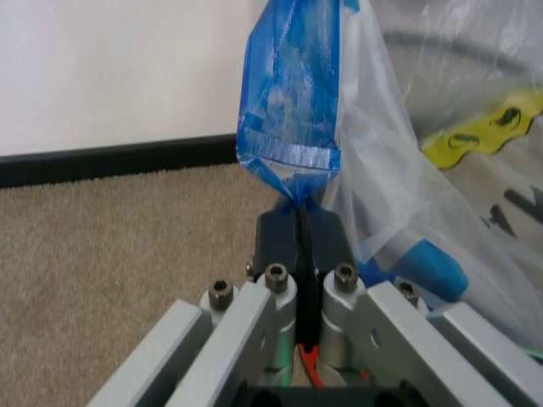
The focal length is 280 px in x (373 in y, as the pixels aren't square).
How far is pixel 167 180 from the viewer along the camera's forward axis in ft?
1.660

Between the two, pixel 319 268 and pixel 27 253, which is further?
pixel 27 253

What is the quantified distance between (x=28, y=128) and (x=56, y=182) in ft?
0.273

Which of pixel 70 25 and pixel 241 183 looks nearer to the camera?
pixel 70 25

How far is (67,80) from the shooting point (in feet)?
1.302

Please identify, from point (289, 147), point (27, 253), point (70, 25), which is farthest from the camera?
point (27, 253)

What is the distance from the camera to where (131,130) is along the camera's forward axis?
46.3cm

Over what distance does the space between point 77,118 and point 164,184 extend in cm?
15.1

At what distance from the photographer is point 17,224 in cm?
44.5

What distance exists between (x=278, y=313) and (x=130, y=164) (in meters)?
0.489

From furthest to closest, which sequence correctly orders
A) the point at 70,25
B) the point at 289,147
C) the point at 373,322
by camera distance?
the point at 70,25, the point at 289,147, the point at 373,322

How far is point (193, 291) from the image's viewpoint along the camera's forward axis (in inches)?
15.93

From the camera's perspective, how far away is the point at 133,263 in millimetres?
422

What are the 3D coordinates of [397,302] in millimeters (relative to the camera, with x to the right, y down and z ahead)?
(34, 19, 72)

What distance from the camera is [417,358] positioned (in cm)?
6.0

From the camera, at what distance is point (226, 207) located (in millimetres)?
484

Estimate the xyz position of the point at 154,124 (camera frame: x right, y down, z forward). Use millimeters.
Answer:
(-192, -105, 464)

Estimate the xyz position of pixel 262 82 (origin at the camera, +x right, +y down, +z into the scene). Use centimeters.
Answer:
(-0.3, -4.4, 12.9)

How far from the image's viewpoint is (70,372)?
342 mm

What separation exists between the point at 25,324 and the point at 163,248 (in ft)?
0.610

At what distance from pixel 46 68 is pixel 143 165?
0.171m

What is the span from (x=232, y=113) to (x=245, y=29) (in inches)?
4.42

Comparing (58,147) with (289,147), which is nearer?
(289,147)
